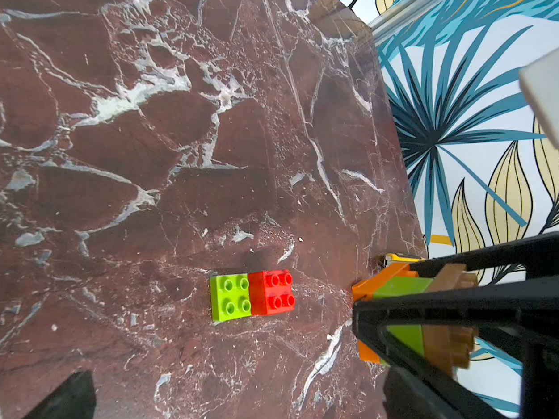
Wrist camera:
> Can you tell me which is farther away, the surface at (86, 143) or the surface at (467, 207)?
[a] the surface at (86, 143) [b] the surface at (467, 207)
[b] the surface at (467, 207)
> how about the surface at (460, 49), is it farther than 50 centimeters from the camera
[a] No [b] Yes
[b] Yes
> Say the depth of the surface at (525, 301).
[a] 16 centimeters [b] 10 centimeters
[b] 10 centimeters
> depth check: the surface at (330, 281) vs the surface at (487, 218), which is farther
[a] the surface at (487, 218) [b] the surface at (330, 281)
[a] the surface at (487, 218)
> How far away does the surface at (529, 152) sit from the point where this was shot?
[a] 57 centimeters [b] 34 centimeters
[a] 57 centimeters
